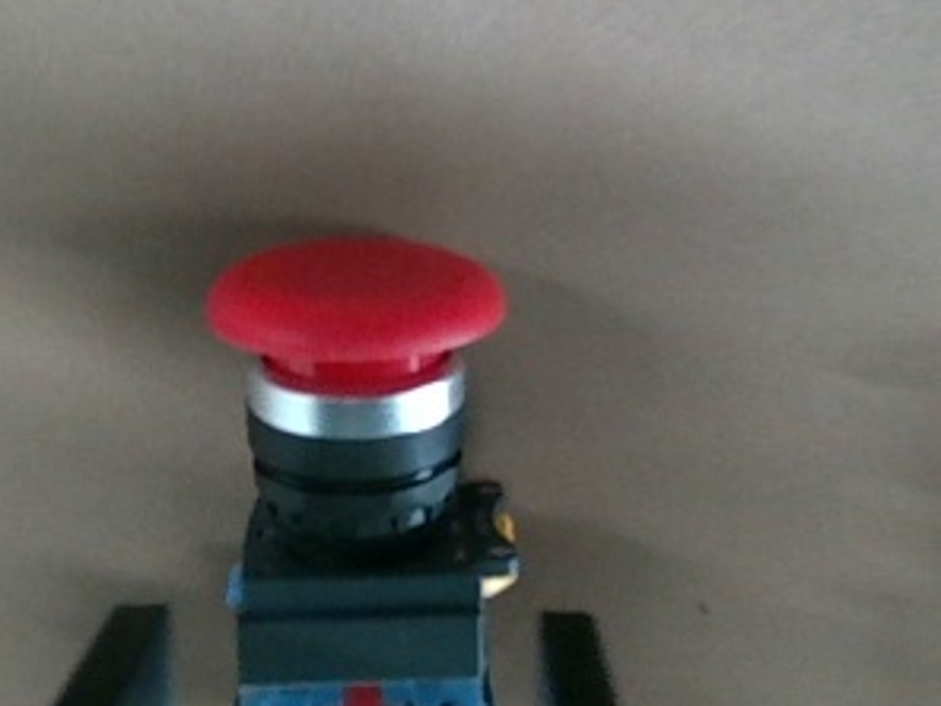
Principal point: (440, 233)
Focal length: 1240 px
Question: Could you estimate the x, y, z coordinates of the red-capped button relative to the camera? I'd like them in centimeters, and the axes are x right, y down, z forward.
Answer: -1.1, 1.0, 15.4

